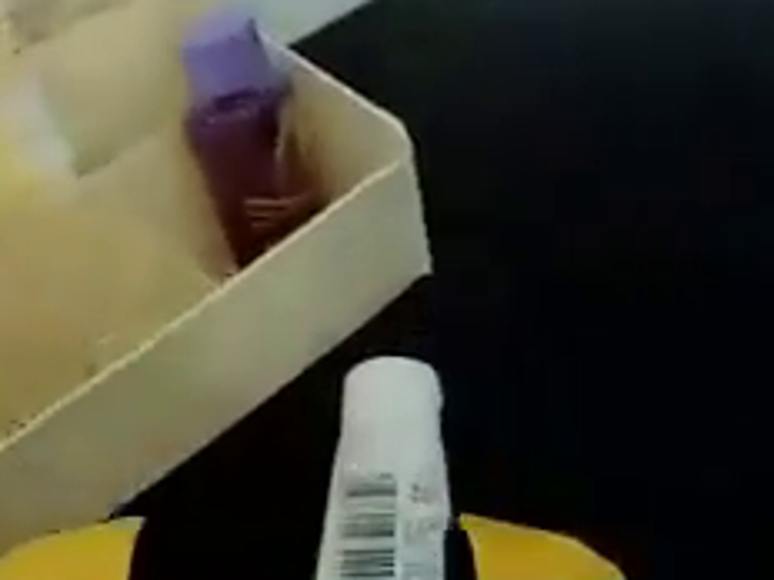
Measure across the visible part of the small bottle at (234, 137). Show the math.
Actual size ≈ 3.1 cm
Edges: (194, 149), (290, 122)
Size in pixels = √((290 - 194)² + (149 - 122)²) = 100 px
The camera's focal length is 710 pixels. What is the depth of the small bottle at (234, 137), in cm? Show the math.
Depth = focal length · actual size / size in pixels = 710 · 3.1 / 100 = 22.0 cm
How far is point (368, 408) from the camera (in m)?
0.18
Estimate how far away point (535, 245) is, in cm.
24.7
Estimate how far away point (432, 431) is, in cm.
18.0
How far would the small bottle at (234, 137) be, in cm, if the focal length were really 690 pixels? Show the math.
Depth = focal length · actual size / size in pixels = 690 · 3.1 / 100 = 21.4 cm
